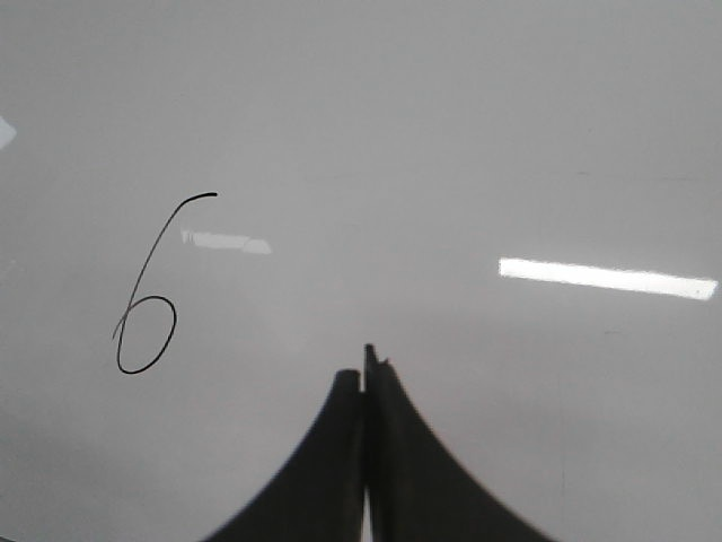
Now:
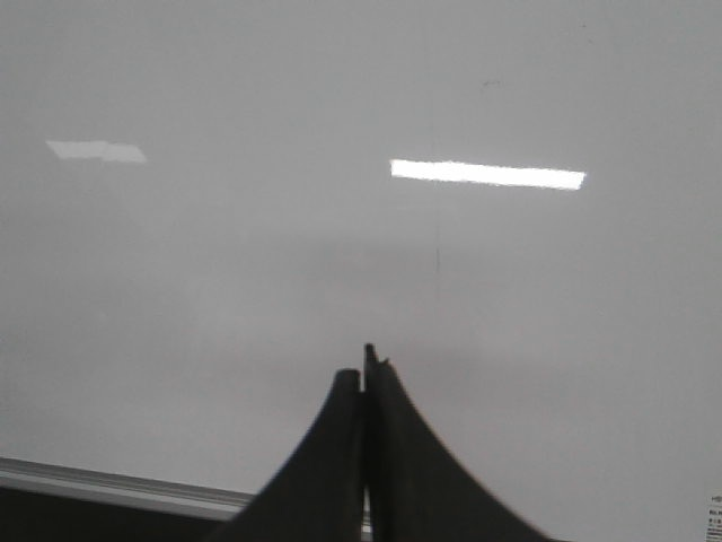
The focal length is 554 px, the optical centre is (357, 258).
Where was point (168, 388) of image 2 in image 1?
out of view
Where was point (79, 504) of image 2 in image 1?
out of view
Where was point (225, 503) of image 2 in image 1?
out of view
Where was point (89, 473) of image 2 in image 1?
out of view
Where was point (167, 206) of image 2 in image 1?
hidden
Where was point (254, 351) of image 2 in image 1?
out of view
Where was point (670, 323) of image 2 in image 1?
out of view
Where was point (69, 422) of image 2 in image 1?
out of view
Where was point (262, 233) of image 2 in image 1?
hidden
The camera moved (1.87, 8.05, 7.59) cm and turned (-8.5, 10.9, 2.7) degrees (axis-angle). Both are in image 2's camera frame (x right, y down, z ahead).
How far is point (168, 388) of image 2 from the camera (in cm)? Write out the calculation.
Match in image 1: out of view, so can't triangulate
Estimated depth ≈ 32.5 cm
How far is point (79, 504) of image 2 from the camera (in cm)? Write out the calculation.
Match in image 1: out of view, so can't triangulate
Estimated depth ≈ 34.8 cm
